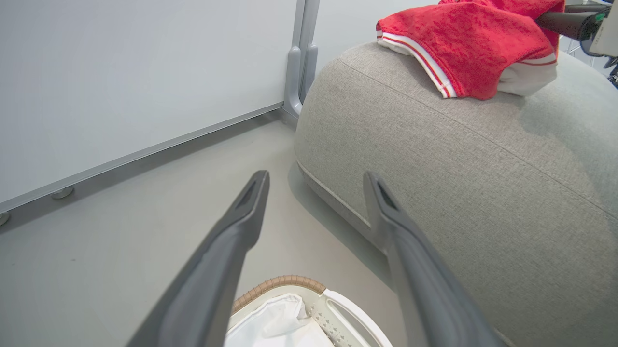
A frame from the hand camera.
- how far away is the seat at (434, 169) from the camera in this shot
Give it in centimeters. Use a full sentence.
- Seen from the camera, the seat at (434, 169) lies at a depth of 29 cm.
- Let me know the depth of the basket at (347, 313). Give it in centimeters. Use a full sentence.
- The distance from the camera to the basket at (347, 313) is 27 cm.
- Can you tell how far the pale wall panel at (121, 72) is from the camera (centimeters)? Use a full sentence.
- The distance between the lens and the pale wall panel at (121, 72) is 38 cm.
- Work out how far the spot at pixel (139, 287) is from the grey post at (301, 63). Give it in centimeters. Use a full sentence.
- The distance separating the spot at pixel (139, 287) and the grey post at (301, 63) is roughly 64 cm.
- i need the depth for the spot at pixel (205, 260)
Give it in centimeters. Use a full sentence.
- The camera is separated from the spot at pixel (205, 260) by 6 cm.
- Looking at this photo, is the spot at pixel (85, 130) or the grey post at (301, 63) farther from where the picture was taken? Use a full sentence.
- In this photo, of the spot at pixel (85, 130) and the grey post at (301, 63), the more distant one is the grey post at (301, 63).
